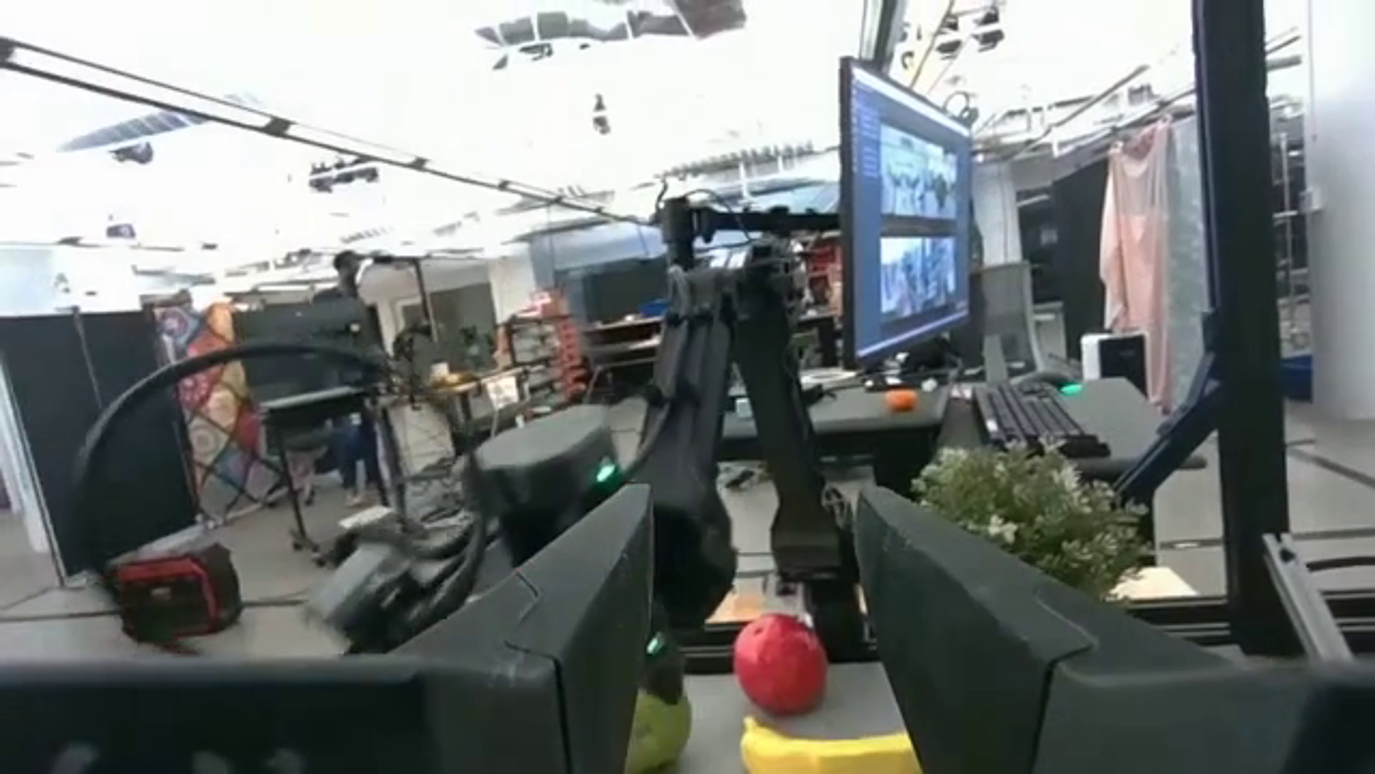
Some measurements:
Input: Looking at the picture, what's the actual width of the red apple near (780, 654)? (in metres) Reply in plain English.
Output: Probably around 0.080 metres.
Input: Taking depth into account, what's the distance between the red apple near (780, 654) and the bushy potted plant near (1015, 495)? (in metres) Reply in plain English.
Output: Roughly 0.233 metres in a straight line.
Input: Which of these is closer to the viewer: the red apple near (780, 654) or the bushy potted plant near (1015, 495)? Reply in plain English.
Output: The bushy potted plant, by the look of it.
